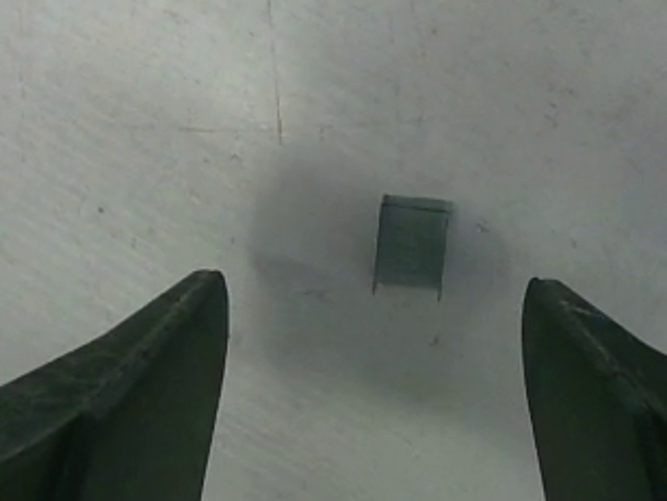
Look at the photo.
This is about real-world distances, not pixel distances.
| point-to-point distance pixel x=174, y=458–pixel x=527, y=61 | 0.086 m. |
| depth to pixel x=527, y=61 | 0.146 m. |
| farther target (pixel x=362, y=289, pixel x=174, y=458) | Pixel x=362, y=289. |
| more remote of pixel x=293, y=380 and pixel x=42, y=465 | Pixel x=293, y=380. |
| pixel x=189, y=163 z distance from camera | 0.163 m. |
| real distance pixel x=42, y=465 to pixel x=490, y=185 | 0.101 m. |
